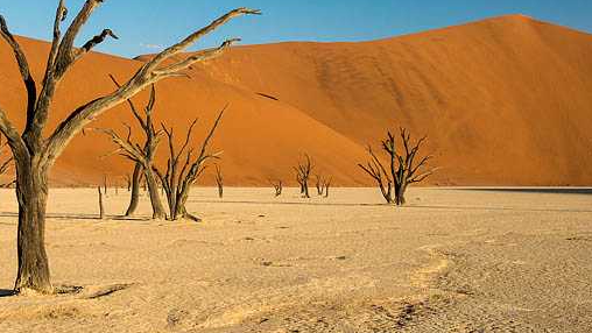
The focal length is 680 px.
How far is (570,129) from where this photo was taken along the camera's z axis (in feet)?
250

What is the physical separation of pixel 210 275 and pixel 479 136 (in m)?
71.6

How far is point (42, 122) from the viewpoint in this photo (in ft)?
21.0

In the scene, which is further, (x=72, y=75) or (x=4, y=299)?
(x=72, y=75)

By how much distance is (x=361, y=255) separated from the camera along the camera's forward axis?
9225 millimetres

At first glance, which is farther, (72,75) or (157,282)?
(72,75)

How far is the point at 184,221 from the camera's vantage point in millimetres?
15872

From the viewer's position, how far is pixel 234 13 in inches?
274

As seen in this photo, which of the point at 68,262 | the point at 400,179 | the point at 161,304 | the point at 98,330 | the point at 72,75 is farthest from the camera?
the point at 72,75

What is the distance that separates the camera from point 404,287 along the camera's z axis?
260 inches

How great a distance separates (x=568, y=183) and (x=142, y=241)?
215ft

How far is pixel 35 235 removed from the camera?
6.45 metres

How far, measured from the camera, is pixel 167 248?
10.5 m

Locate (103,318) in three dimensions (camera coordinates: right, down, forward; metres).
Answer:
(-1.48, 1.17, 5.39)

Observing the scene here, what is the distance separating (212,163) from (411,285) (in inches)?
2176

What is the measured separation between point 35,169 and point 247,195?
32109 mm

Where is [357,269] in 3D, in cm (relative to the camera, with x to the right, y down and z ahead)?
(71, 119, 782)

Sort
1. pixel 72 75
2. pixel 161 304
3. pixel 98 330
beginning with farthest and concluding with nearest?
pixel 72 75, pixel 161 304, pixel 98 330

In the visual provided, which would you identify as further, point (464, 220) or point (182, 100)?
point (182, 100)

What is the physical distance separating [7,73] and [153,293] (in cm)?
6767

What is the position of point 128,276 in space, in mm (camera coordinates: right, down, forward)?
(-1816, 1199, 7583)

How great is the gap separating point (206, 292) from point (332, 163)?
191 feet

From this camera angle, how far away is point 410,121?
77.9 m
